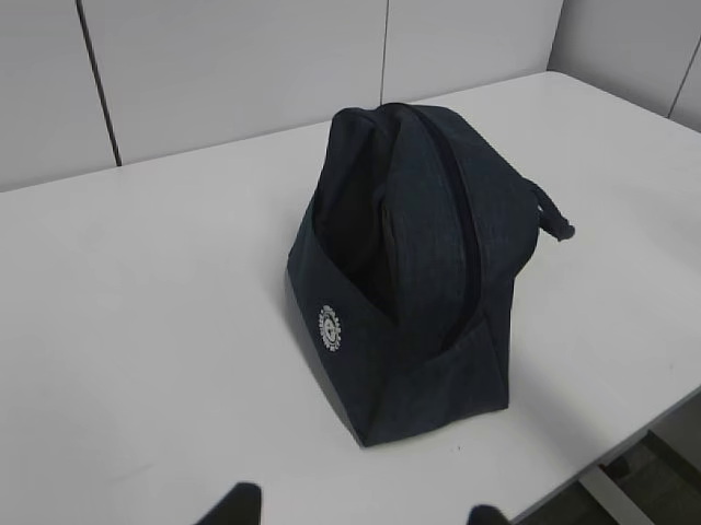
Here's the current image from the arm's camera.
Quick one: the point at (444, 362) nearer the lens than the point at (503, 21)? Yes
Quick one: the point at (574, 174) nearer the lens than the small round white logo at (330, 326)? No
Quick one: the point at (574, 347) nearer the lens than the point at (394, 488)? No
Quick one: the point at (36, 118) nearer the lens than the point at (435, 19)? Yes
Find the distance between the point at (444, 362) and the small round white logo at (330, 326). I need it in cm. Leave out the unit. 8.3
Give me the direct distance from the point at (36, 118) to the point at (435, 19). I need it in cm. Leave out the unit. 48.2
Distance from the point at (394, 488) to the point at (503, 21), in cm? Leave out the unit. 65.8
